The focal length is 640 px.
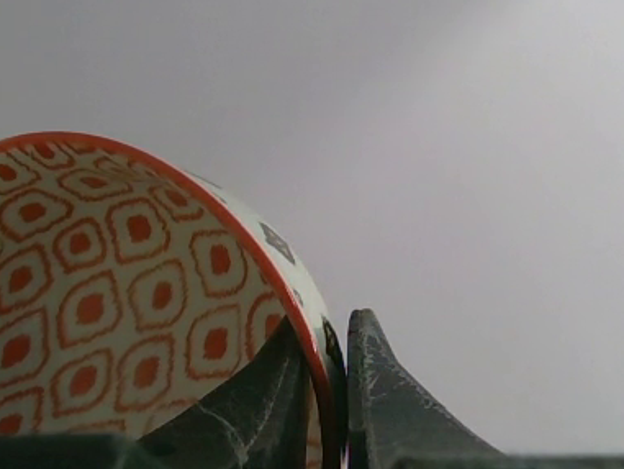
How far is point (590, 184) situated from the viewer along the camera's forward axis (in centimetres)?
61.6

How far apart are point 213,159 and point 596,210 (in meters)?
0.38

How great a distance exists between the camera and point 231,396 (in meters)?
0.09

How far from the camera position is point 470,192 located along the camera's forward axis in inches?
23.11

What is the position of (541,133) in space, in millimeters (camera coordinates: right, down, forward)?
(224, -98, 601)

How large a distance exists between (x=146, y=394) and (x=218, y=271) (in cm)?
4.0

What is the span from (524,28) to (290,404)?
58.8 cm

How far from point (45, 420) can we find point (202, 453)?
0.405 ft

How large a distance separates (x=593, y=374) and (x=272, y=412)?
62.6cm

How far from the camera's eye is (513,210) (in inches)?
23.55

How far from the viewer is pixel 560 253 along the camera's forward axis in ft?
2.01

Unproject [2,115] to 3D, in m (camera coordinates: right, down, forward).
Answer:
(-0.234, -0.090, 0.499)

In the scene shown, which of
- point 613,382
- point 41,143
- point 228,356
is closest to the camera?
point 41,143

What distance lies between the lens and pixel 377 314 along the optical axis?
1.876 feet

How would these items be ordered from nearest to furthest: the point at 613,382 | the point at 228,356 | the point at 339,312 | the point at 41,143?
1. the point at 41,143
2. the point at 228,356
3. the point at 339,312
4. the point at 613,382

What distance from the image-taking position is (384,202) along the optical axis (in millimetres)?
569

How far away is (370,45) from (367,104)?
0.05 metres

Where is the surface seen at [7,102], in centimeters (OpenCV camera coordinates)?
(-23.0, -10.1, 49.9)

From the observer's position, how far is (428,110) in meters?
0.57

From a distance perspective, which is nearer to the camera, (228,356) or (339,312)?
(228,356)

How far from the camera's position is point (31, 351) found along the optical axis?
0.587 ft
